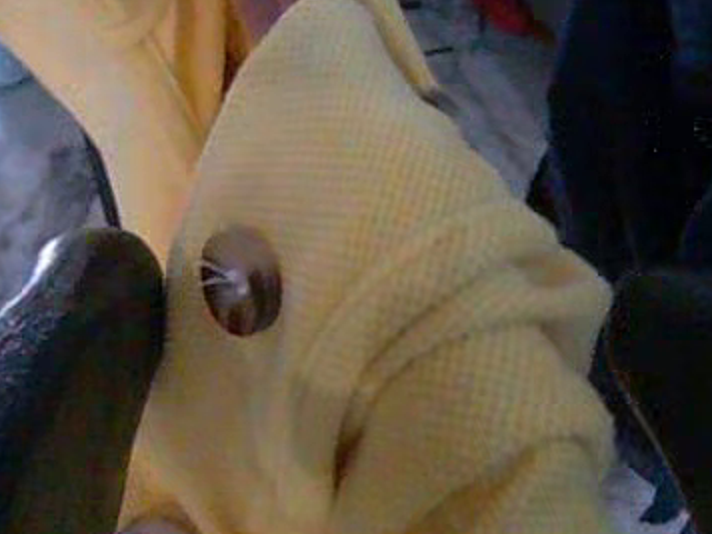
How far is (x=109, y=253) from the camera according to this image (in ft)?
0.267

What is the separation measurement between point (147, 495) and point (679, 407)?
6.0 centimetres

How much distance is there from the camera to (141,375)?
0.079 meters

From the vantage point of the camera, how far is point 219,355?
85 millimetres

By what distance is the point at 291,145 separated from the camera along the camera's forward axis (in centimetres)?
8.4

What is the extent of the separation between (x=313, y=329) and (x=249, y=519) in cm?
2.8

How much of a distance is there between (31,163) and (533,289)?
3.492ft

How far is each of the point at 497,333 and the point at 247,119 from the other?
1.40 inches

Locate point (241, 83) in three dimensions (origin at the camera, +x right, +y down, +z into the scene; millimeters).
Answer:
(-13, -21, 92)

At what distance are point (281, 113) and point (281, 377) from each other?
2.8cm

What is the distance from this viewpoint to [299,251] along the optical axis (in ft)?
0.264

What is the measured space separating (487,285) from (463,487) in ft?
0.061

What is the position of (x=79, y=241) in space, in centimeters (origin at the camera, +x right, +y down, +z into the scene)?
(-2.8, -0.3, 8.3)

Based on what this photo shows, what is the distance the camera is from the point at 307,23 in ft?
0.307

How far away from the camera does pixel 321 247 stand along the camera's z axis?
7.9cm

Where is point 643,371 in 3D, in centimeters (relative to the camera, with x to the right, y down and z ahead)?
(3.0, 1.1, 8.4)

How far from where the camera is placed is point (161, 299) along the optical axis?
8.1 centimetres

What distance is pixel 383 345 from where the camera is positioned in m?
0.076
